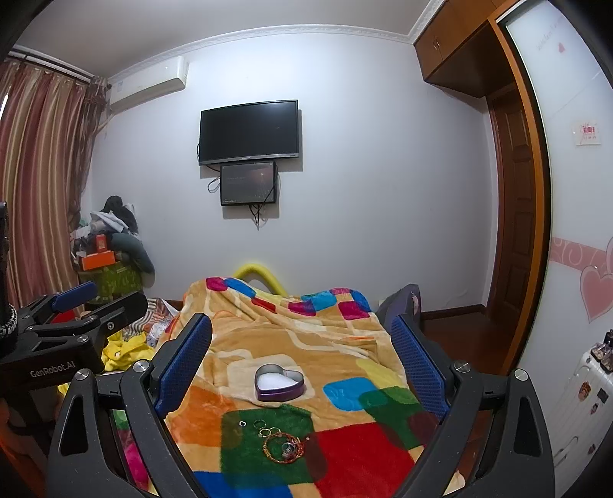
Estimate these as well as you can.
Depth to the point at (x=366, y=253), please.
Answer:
168.8 centimeters
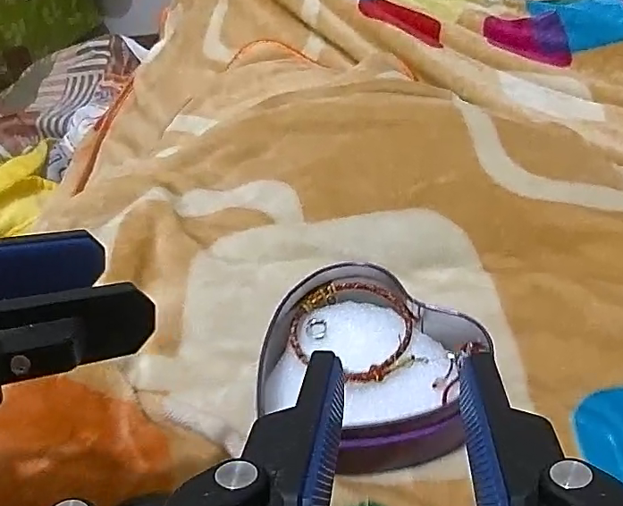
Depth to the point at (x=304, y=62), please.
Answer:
56.0 centimeters
